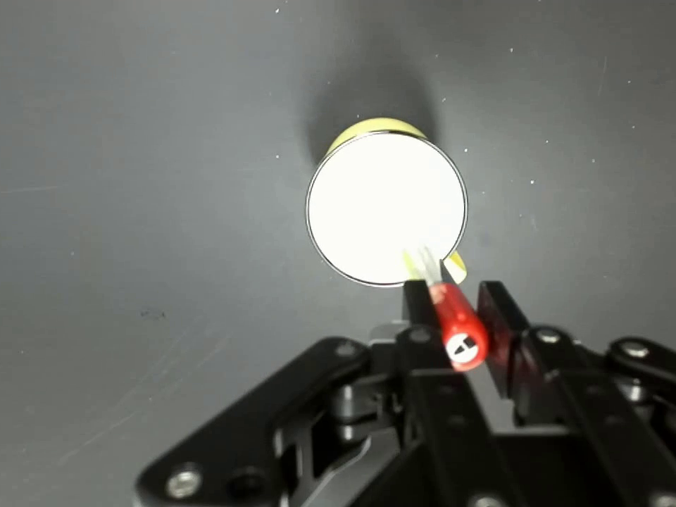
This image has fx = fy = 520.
> What distance separates pixel (243, 157) from the camera?
37.9 centimeters
> Measure how much further back pixel (215, 67) is relative to pixel (482, 451).
27.6 centimeters
> Calculate the distance from pixel (65, 278) to pixel (482, 451).
41.9 centimeters
> need distance pixel (189, 179) to pixel (243, 157)
4.5 centimeters
